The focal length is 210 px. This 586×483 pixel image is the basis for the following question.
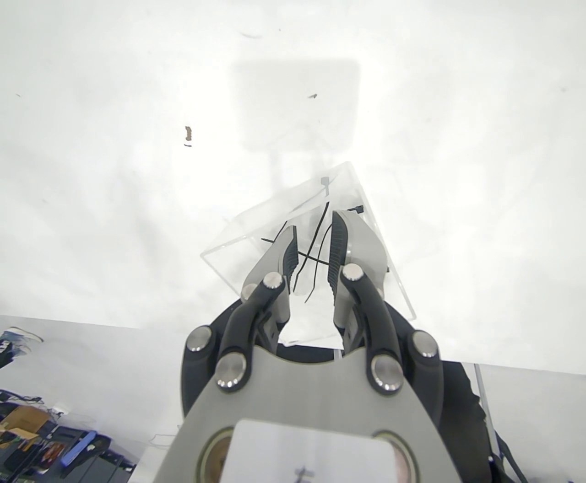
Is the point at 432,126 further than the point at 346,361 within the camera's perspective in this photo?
Yes

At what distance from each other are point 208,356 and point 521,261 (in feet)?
0.654

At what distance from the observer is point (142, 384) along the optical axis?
196.9cm

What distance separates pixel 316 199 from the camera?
0.135 metres

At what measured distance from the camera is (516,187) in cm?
11.9

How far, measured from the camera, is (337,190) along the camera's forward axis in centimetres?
13.0

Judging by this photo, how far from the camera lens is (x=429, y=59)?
94mm

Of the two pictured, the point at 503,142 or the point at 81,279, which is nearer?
the point at 503,142

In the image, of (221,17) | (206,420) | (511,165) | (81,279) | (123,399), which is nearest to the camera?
(206,420)

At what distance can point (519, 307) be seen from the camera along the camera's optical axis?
167mm

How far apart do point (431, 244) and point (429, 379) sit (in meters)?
0.103

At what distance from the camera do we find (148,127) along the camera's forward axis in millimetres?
122

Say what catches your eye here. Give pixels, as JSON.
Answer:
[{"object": "black zip ties", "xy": [326, 182]}, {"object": "clear box", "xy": [256, 216]}]

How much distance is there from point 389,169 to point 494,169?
0.058 m

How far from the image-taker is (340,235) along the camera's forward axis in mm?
106

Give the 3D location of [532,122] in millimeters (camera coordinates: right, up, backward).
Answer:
(111, 52, -103)

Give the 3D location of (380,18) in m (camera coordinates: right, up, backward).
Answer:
(0.030, 0.090, -0.089)

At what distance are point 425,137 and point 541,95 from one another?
0.170ft
